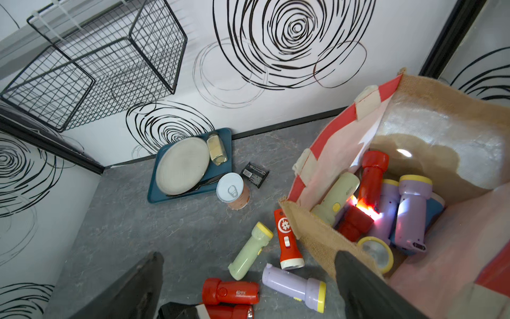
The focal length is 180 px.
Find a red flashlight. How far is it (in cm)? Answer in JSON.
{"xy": [236, 293], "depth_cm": 36.2}
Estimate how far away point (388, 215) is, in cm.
34.2
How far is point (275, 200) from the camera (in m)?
0.468
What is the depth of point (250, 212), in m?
0.474
